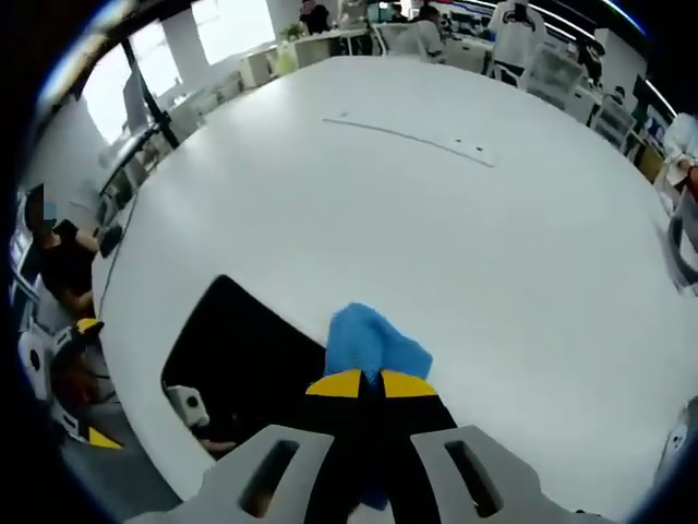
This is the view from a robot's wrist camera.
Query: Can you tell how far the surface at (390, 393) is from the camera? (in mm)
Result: 83
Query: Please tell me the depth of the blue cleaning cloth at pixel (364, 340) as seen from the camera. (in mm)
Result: 122
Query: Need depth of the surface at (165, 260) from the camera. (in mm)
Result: 244
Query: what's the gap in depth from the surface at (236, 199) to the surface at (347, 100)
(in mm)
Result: 113
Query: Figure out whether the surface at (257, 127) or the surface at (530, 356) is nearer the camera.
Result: surface at (530, 356)
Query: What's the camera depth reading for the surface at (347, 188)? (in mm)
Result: 255
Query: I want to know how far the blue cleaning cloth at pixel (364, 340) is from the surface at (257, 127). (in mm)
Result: 469
